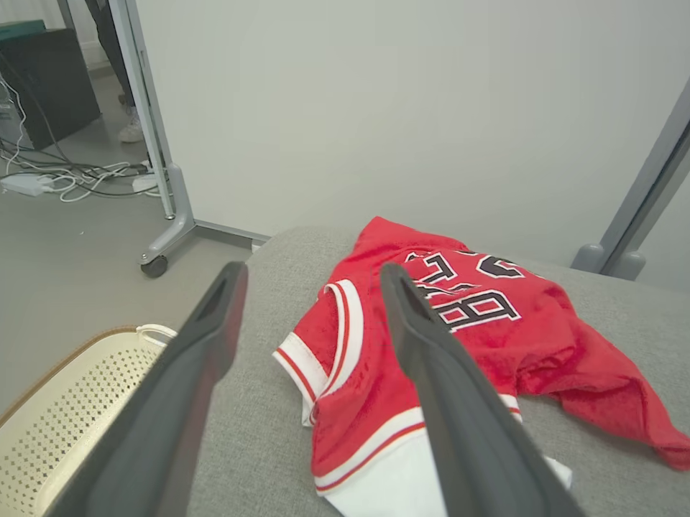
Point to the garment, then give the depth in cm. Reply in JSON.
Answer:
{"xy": [476, 337], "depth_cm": 28.6}

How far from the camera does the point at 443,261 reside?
334 mm

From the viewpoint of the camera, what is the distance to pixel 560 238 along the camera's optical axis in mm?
697

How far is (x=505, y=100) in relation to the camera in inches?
23.16

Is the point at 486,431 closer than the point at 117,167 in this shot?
Yes

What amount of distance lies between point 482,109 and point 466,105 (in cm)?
2.8

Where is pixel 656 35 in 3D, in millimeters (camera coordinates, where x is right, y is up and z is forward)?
(437, 313, 482)

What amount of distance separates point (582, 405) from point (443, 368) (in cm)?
24.5

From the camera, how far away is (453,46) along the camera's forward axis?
0.57 m

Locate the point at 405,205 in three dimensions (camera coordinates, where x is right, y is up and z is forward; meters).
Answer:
(0.128, 0.114, 0.762)

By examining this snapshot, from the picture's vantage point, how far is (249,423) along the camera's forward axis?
0.855ft

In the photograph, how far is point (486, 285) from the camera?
1.009 ft

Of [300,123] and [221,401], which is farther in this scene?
[300,123]

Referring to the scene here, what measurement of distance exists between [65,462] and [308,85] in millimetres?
776

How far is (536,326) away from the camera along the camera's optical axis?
288 mm

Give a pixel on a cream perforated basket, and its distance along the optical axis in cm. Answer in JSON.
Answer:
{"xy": [60, 402], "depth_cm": 53.5}

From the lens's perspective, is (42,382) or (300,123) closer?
(42,382)

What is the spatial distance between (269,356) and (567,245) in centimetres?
64.3

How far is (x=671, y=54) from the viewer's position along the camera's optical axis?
489 millimetres
